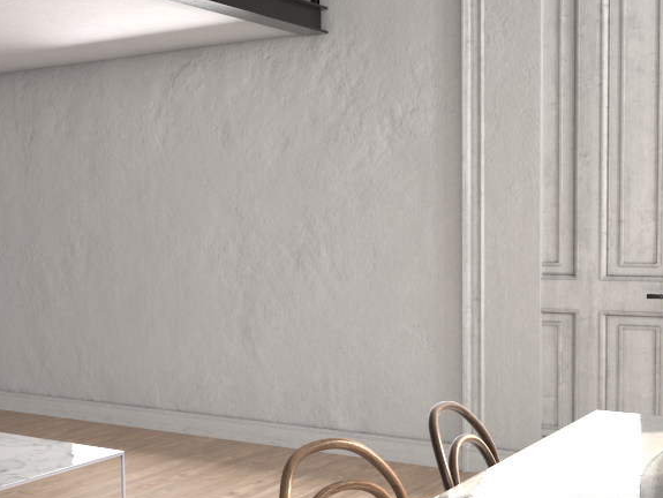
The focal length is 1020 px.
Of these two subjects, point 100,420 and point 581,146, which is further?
point 100,420

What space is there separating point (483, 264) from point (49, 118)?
3.40m

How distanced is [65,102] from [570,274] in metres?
3.72

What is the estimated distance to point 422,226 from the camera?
568cm

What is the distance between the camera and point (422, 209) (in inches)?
223

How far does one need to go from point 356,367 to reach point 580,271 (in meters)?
1.42

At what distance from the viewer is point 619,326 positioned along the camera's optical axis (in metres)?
5.17

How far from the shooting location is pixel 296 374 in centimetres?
614

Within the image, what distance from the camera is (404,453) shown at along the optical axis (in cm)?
575

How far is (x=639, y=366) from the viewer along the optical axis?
5132 mm

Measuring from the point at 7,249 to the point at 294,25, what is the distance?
9.96 feet

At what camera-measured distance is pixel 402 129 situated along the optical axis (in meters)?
5.73

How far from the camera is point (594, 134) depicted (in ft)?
17.1

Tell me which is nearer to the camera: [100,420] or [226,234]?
[226,234]

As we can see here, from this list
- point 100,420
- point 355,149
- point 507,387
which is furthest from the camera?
point 100,420

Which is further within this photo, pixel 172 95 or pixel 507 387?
pixel 172 95

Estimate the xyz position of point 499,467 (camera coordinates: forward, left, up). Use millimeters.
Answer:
(2447, -403, -524)

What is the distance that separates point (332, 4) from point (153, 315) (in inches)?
91.4

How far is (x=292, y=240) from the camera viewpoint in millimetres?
6128

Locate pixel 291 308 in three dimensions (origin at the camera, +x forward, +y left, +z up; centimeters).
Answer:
(615, 24, -36)

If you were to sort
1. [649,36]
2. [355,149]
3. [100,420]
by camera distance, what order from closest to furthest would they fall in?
1. [649,36]
2. [355,149]
3. [100,420]

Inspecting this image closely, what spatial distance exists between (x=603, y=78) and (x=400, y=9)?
3.97 ft

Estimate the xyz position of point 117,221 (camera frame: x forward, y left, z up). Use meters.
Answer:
(6.85, 1.45, 0.18)
